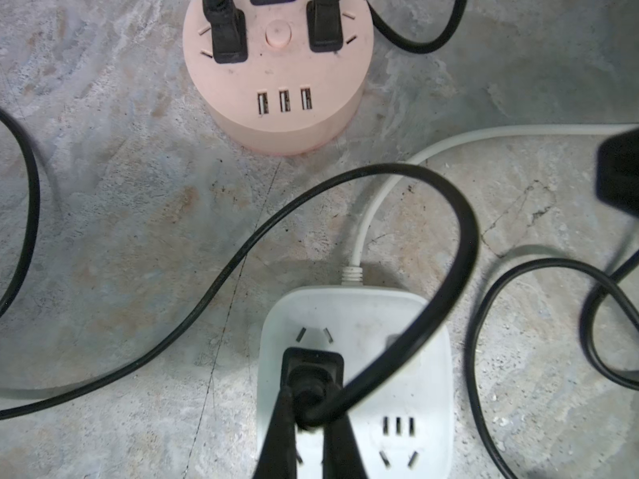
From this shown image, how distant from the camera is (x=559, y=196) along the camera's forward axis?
17.8cm

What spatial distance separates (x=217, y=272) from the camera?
16.3 centimetres

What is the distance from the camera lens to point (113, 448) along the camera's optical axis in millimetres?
150

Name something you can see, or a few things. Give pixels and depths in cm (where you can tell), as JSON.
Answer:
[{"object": "peach hub", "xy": [276, 94], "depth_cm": 14.6}, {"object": "black plug", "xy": [311, 368]}]

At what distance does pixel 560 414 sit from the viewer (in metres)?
0.163

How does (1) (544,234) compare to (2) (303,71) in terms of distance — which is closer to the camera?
(2) (303,71)

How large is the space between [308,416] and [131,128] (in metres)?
0.191

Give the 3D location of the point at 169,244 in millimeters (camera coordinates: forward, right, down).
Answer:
(164, -94, 3)

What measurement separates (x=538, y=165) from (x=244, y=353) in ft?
0.713

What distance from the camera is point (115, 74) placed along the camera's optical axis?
0.175 m

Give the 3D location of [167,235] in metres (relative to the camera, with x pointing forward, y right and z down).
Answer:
(0.164, -0.096, -0.002)

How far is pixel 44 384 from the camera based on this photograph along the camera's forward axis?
0.498 ft

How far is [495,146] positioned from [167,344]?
9.21 inches

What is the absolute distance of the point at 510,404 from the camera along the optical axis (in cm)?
16.3

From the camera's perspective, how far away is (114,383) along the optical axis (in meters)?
0.154

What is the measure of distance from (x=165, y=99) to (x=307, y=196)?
112 mm

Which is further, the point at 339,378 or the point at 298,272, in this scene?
the point at 298,272
